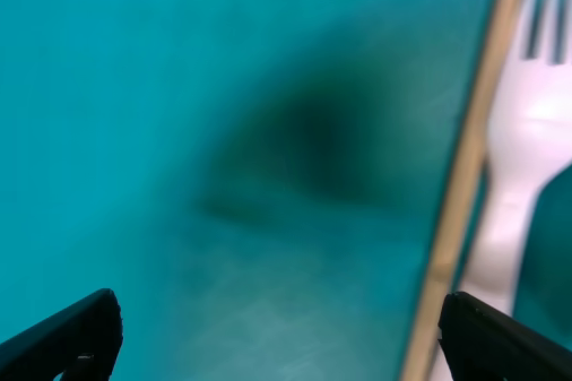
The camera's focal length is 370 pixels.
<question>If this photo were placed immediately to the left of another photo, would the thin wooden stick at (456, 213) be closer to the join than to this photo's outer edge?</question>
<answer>yes</answer>
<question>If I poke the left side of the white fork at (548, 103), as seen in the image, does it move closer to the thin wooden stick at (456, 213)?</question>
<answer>no</answer>
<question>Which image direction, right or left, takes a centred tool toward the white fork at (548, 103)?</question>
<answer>right</answer>
